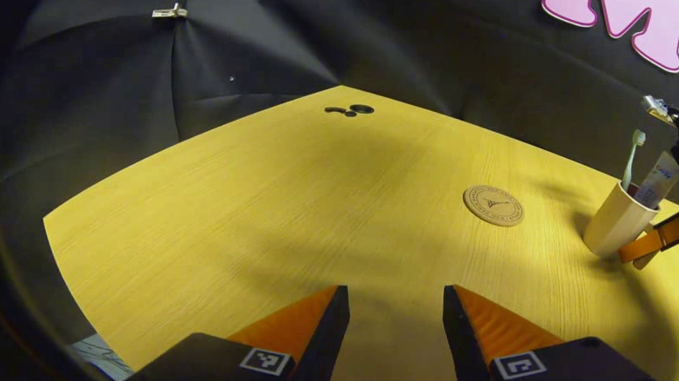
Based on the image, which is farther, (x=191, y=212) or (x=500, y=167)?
(x=500, y=167)

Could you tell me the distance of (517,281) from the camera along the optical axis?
0.220 meters

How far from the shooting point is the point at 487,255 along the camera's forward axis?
0.254 m

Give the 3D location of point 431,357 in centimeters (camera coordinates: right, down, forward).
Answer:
(5.8, 14.2, 16.3)

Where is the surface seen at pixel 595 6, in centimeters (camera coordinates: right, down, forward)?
(45.8, -39.9, 23.5)

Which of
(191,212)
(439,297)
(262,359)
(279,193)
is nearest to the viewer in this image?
(262,359)

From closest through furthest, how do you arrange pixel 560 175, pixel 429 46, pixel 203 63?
pixel 560 175 < pixel 429 46 < pixel 203 63

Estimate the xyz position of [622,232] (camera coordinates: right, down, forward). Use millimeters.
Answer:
(339, 73, 206)

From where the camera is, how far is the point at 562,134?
47.4cm

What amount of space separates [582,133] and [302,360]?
2.284 ft

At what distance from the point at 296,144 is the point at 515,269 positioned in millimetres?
351

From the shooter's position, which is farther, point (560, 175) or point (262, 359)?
point (560, 175)

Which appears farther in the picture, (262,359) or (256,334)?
(256,334)

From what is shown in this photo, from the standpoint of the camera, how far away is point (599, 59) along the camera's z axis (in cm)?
30.8

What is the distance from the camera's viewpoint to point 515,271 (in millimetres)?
232

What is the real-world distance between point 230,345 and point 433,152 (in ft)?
1.426

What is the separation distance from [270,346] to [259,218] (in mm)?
197

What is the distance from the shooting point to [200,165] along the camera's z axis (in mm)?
344

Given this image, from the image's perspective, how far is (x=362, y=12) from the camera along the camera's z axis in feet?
1.675

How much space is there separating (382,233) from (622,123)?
61.5cm

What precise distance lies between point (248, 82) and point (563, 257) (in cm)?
78.2

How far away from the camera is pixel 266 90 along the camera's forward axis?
27.09 inches

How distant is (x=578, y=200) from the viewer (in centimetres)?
35.2
